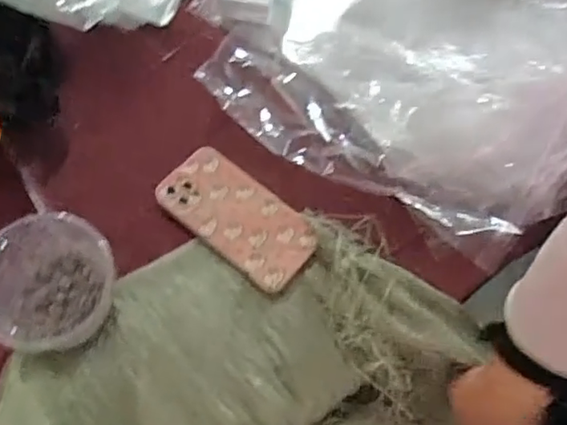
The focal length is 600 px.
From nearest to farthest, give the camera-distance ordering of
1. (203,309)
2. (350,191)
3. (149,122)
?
1. (203,309)
2. (350,191)
3. (149,122)

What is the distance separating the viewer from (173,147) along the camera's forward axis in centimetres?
68.7

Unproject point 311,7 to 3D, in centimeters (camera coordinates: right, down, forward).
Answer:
(3.2, -23.6, 69.7)

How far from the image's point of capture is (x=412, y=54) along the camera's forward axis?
670mm

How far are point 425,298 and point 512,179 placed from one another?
6.04 inches

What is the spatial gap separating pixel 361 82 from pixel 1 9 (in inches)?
15.05

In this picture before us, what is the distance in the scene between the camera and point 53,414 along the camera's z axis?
48.6cm

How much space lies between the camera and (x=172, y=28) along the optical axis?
0.69 metres

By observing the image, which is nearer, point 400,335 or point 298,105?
point 400,335

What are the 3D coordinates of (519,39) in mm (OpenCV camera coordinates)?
(259, -191, 686)

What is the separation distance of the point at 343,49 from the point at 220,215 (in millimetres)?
236

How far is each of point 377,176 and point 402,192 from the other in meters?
0.03

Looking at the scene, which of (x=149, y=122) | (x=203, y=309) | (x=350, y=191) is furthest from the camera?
(x=149, y=122)

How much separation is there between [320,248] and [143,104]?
0.874 feet

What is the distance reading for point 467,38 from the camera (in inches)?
26.85

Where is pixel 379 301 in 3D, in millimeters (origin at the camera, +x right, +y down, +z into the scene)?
(89, 82, 565)

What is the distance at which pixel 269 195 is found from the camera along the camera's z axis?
60.2cm

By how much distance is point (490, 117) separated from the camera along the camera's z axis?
0.64m

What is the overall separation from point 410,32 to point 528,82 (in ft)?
0.45

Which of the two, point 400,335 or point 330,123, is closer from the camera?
point 400,335

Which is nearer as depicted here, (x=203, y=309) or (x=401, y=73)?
(x=203, y=309)

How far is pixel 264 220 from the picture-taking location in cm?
59.1

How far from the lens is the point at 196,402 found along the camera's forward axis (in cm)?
50.5
